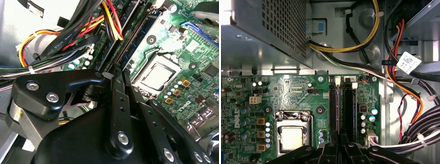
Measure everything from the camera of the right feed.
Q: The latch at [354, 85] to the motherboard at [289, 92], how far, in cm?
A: 9.0
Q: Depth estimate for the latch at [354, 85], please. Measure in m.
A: 0.168
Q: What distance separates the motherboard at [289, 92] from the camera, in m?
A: 0.190
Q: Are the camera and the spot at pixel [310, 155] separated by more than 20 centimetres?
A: No
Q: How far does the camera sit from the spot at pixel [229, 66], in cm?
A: 16.3
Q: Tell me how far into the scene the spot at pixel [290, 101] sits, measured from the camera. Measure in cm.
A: 19.0
